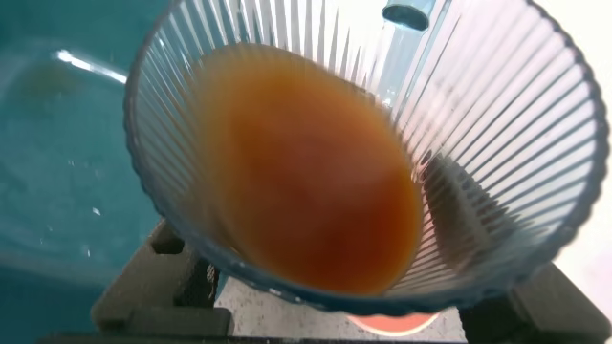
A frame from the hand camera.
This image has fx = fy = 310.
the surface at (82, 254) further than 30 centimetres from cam no
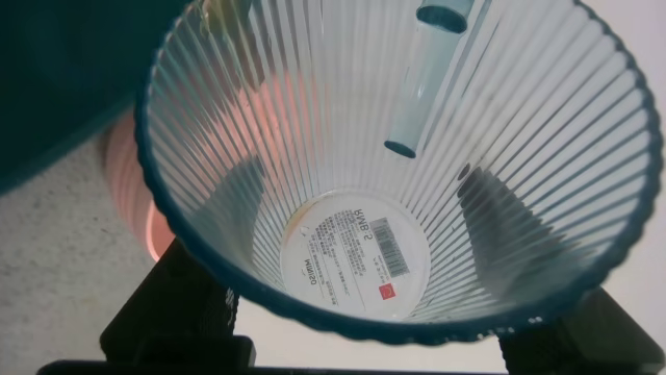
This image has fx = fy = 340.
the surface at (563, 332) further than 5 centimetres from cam yes
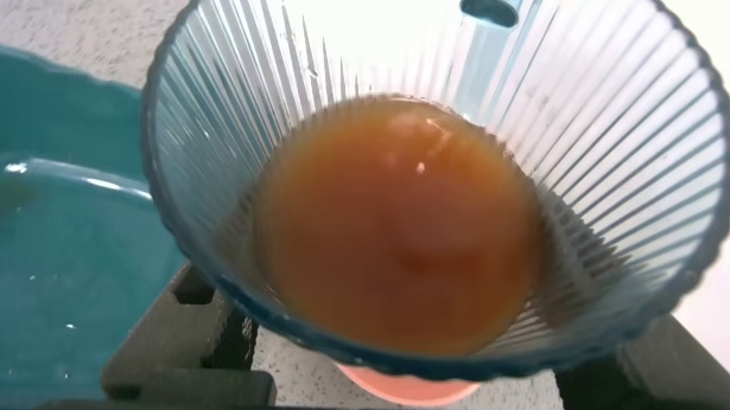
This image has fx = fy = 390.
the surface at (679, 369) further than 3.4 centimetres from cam yes
